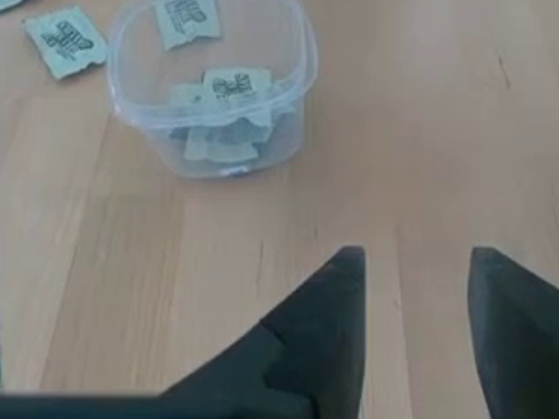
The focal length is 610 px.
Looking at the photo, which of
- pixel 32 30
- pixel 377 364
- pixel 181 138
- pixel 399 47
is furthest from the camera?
pixel 32 30

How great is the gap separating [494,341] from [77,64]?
0.309 metres

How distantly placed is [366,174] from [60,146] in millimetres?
153

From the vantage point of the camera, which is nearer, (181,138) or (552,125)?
(181,138)

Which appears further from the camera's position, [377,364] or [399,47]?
[399,47]

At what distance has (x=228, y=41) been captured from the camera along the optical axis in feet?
1.036

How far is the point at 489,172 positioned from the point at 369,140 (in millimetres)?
59

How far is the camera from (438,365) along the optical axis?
22.4cm

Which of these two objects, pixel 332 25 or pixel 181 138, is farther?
pixel 332 25

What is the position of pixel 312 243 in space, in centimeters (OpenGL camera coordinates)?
(1.5, -1.4, -26.3)

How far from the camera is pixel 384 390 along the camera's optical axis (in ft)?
0.730

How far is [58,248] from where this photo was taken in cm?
27.9

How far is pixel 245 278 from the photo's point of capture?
0.845 feet

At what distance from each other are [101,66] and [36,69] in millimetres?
36

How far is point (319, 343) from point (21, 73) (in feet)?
1.073

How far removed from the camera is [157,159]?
30.2cm

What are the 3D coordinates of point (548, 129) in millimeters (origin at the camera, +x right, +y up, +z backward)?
(132, 39, -279)

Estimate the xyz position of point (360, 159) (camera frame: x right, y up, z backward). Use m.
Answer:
(0.039, 0.024, -0.285)

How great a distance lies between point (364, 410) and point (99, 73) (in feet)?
0.756

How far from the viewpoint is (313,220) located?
0.269 metres

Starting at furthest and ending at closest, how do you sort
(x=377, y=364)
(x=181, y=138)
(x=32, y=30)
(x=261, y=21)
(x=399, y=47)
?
(x=32, y=30) > (x=399, y=47) > (x=261, y=21) > (x=181, y=138) > (x=377, y=364)

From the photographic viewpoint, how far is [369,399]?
0.222m

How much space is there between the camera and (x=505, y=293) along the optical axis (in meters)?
0.083
